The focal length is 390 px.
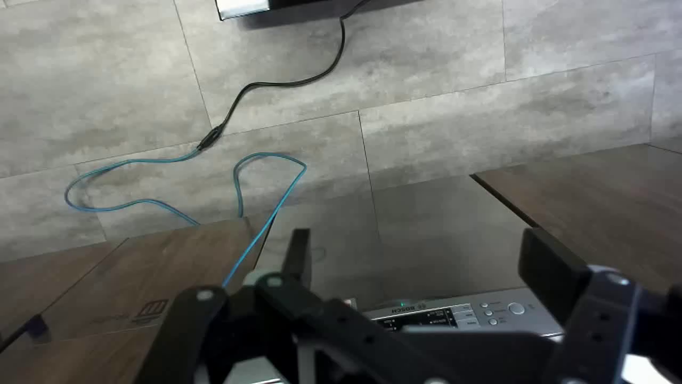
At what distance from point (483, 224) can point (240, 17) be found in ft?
2.87

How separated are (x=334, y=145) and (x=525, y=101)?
0.61m

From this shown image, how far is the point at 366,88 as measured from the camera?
47.13 inches

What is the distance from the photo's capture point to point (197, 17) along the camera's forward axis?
1.12 m

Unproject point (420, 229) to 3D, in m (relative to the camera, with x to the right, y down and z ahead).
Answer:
(0.176, 0.081, 0.904)

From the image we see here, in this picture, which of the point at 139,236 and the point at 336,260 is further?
the point at 139,236

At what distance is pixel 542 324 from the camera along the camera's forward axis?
50.5 cm

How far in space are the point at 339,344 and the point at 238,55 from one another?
1.20 meters

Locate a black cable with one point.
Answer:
(299, 82)

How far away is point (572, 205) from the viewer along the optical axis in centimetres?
87.7

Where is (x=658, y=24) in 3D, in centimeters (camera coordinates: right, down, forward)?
(92.3, -49.9, 115.0)

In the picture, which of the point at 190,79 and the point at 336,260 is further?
the point at 190,79

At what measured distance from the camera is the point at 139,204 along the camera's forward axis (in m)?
1.30

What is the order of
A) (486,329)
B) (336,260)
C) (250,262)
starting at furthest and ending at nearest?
(250,262) > (336,260) > (486,329)

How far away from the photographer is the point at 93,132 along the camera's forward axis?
1.22 m

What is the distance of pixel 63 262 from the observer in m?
1.14

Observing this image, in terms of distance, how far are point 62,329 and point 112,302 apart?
0.10m

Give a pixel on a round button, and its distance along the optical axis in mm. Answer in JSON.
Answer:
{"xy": [516, 308], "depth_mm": 545}

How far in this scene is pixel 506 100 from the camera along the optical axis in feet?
3.98
